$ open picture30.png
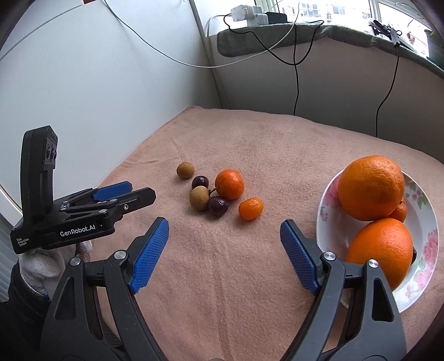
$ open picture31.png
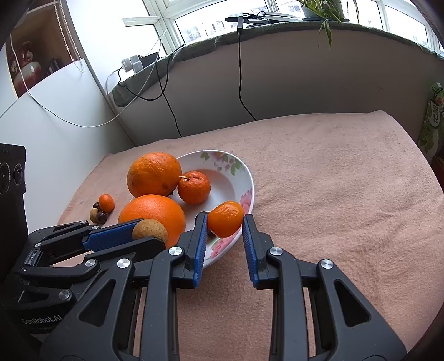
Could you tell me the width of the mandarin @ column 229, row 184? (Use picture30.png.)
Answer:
Best guess: 3.4cm.
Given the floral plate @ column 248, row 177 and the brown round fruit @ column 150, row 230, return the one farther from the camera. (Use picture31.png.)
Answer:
The floral plate.
